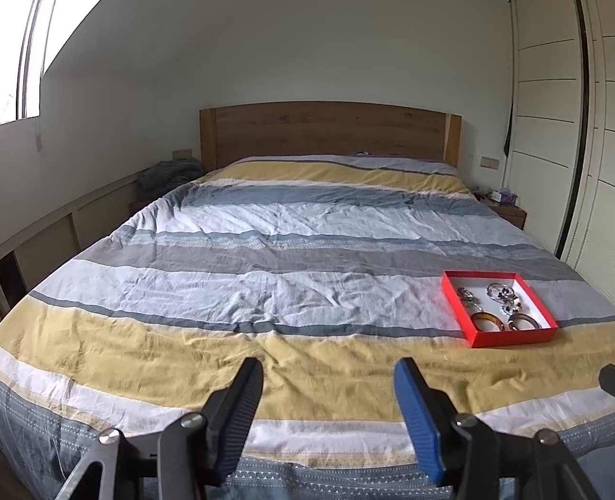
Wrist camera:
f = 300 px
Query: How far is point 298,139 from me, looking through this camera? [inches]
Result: 77.0
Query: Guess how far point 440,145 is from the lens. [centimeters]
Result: 189.3
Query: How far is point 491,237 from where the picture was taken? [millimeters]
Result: 934
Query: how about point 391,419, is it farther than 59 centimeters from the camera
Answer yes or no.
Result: No.
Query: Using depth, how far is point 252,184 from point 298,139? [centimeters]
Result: 61.9
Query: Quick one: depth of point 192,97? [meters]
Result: 1.882
